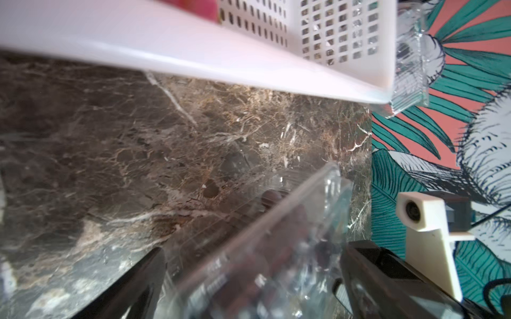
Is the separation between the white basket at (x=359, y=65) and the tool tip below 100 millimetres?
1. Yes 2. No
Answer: 2
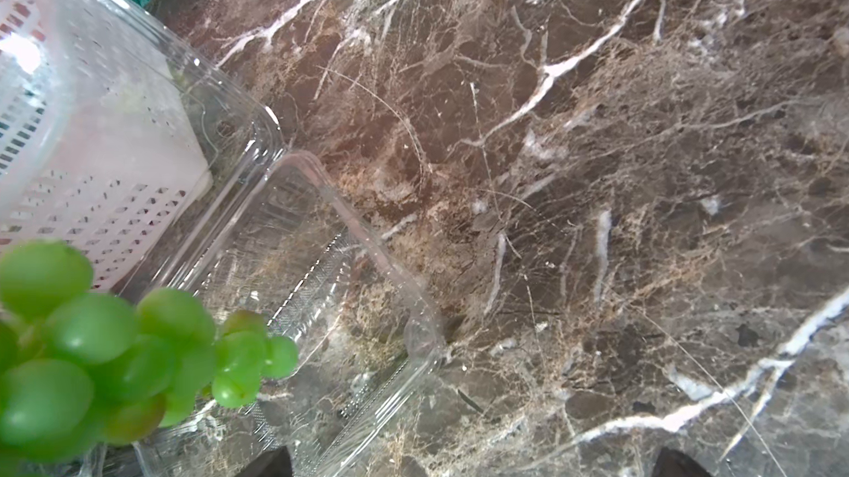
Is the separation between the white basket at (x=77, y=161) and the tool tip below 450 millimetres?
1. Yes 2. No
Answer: 1
